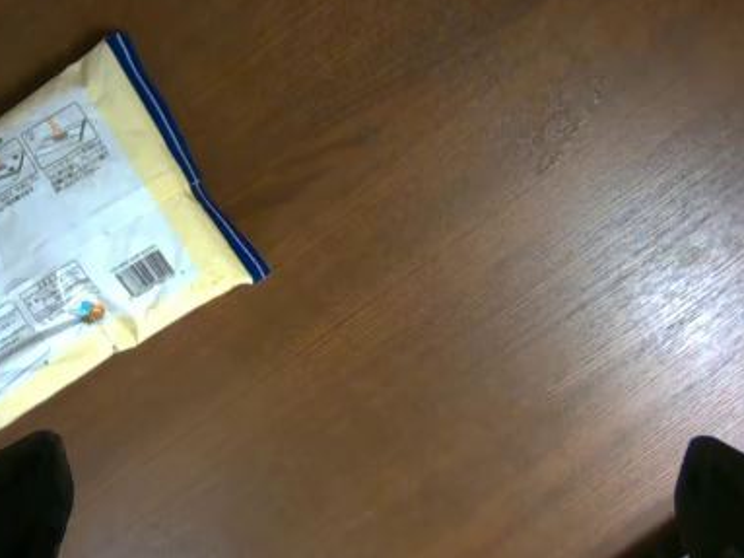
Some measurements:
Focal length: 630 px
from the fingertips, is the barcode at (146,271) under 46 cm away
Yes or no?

yes

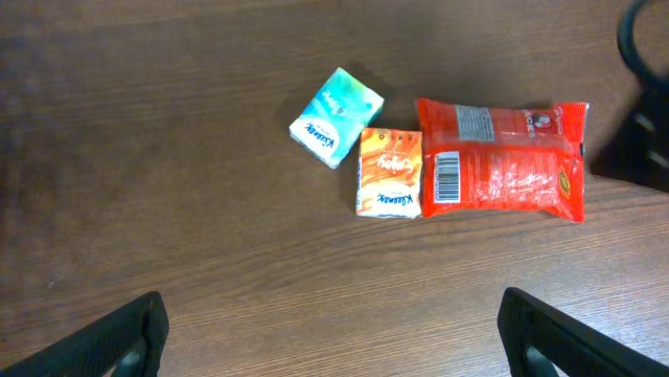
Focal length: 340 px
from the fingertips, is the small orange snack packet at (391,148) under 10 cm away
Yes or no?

no

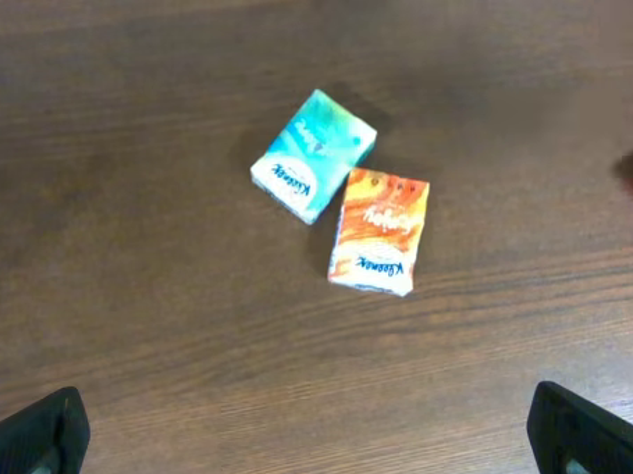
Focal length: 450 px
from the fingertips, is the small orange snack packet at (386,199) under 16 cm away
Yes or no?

no

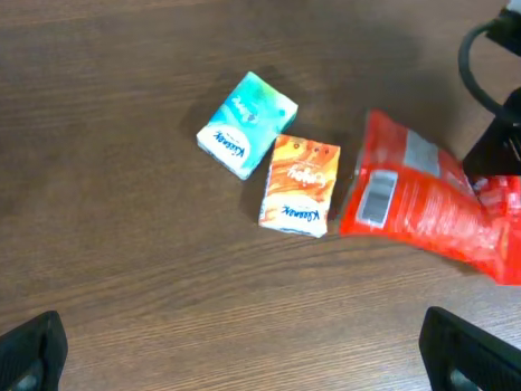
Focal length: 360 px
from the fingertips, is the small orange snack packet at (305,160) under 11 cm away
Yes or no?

no

